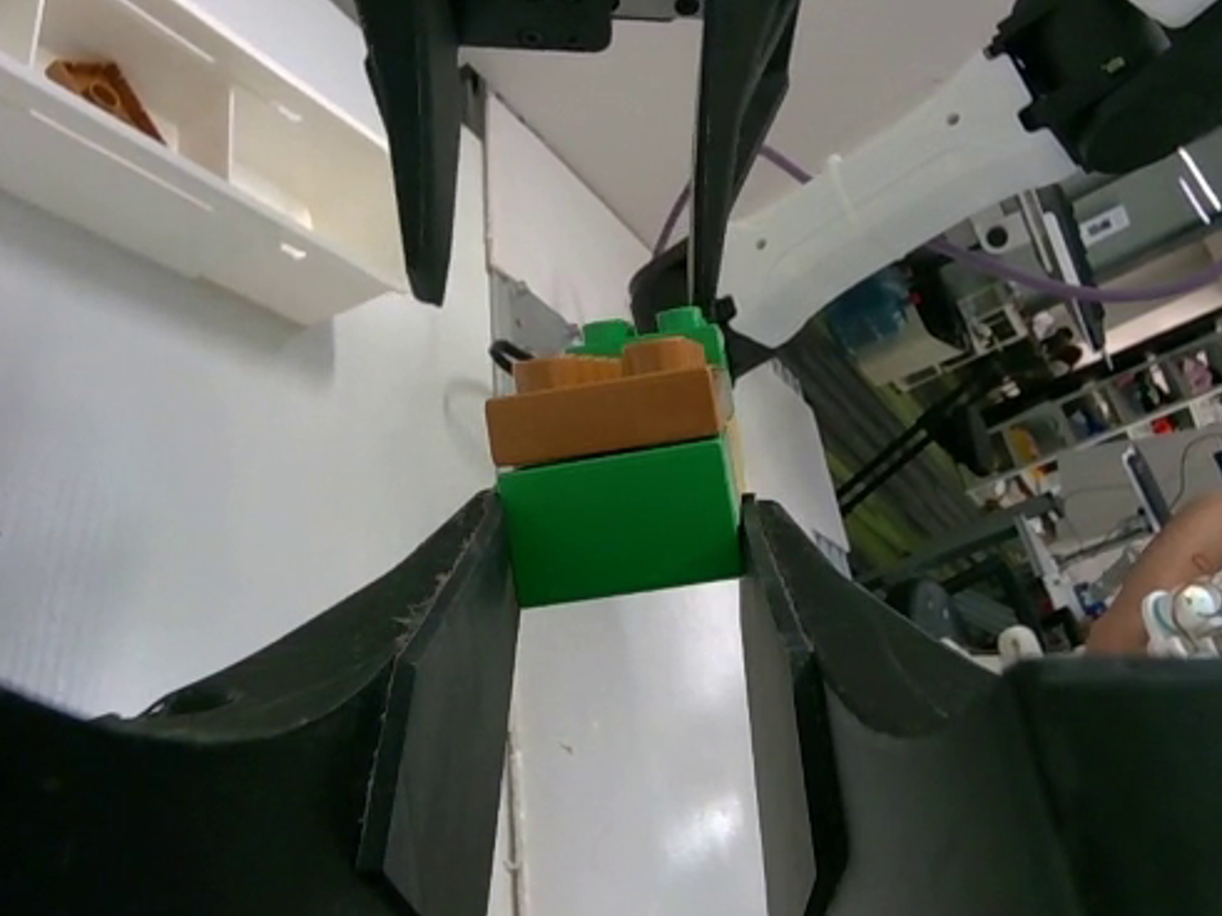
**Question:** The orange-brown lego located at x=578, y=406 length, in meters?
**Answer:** about 0.032 meters

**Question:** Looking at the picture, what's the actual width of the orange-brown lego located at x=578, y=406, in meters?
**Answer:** about 0.014 meters

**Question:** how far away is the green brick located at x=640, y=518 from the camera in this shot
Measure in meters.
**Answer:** about 0.134 meters

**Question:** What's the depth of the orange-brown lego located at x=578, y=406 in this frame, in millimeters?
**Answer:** about 135 millimeters

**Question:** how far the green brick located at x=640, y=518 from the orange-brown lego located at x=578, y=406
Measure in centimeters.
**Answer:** about 1.8 centimeters

